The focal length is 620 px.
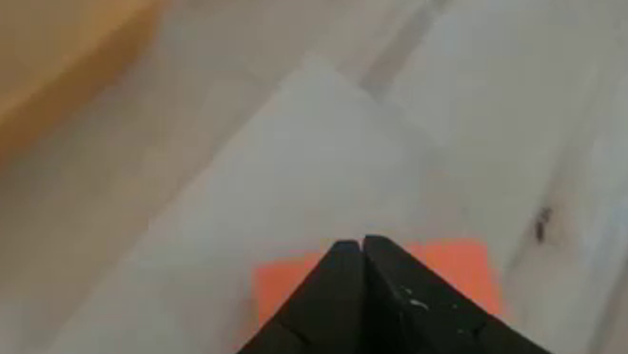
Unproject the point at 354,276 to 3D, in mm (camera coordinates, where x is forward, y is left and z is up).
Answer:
(89, -6, -14)

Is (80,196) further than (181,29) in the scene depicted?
No

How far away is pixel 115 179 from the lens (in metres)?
0.135

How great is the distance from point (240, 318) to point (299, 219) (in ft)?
0.087

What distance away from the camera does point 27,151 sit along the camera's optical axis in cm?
13.2

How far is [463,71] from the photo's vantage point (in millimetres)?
175

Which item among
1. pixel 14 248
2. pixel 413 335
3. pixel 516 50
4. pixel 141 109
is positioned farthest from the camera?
pixel 516 50

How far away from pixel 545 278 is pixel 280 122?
0.076 meters

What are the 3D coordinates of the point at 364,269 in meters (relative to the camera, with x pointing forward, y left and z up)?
(0.093, -0.007, -0.014)

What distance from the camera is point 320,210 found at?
0.145 metres

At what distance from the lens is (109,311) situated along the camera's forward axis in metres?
0.123

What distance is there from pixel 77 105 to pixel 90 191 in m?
0.021

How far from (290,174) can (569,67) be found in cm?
9.8

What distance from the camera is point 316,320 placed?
0.074m

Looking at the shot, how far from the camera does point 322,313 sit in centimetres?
7.6

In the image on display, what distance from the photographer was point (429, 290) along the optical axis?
0.273 ft

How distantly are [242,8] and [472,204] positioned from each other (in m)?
0.079

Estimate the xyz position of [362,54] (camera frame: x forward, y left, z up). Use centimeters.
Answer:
(16.8, -1.3, 3.4)

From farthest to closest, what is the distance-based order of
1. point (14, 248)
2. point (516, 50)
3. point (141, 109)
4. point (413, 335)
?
point (516, 50), point (141, 109), point (14, 248), point (413, 335)

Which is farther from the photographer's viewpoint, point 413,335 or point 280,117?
point 280,117

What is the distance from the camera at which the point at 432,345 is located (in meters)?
0.068

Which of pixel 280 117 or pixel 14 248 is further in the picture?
pixel 280 117

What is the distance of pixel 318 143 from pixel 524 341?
0.090 meters
